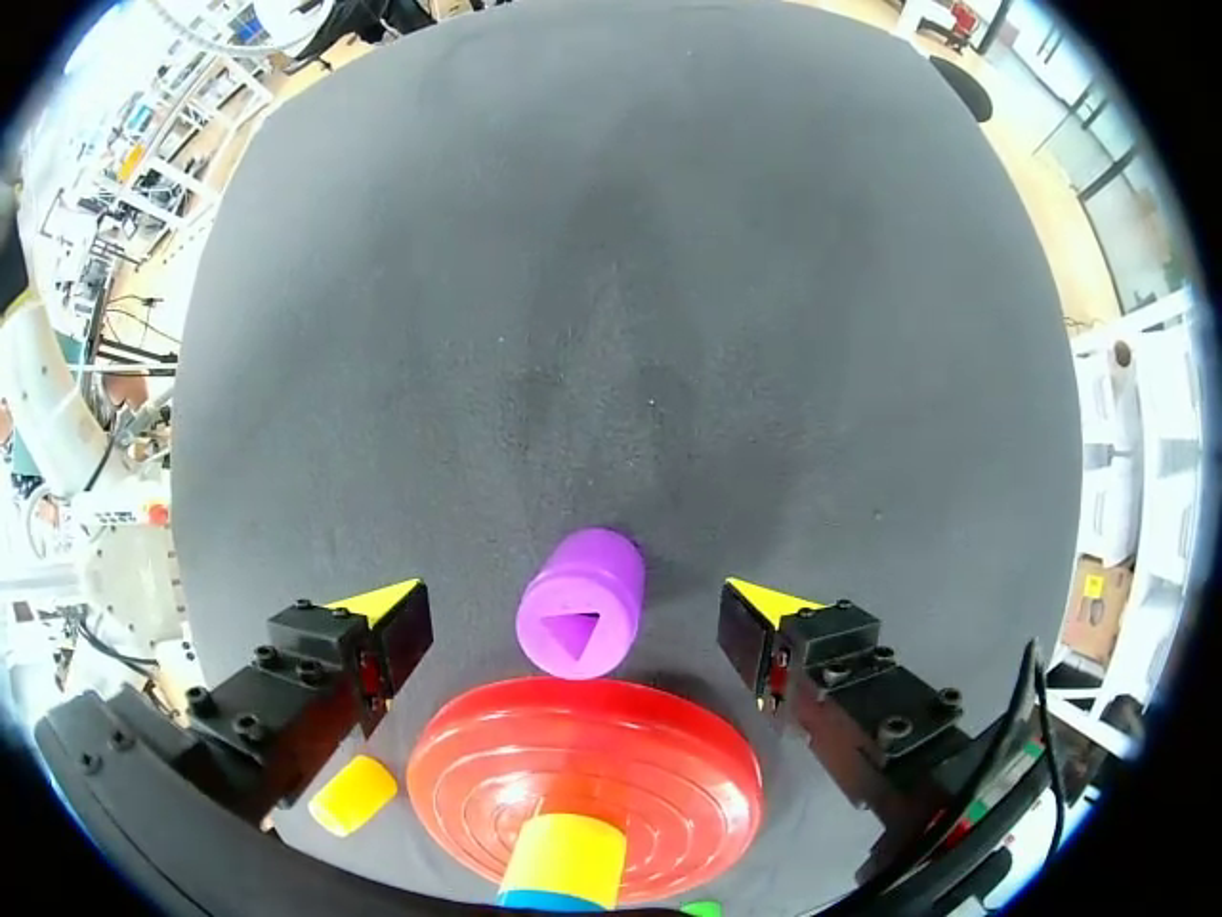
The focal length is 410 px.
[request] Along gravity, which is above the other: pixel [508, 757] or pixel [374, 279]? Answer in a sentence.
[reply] Pixel [508, 757] is higher.
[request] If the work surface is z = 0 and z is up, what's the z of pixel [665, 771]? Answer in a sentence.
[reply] Its height is 0.022m.
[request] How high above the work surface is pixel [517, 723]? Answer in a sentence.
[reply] It's 0.021m up.
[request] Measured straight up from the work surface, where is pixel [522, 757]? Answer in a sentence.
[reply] It's 0.026m up.
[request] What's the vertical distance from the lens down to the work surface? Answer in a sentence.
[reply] The camera is at 0.145m.
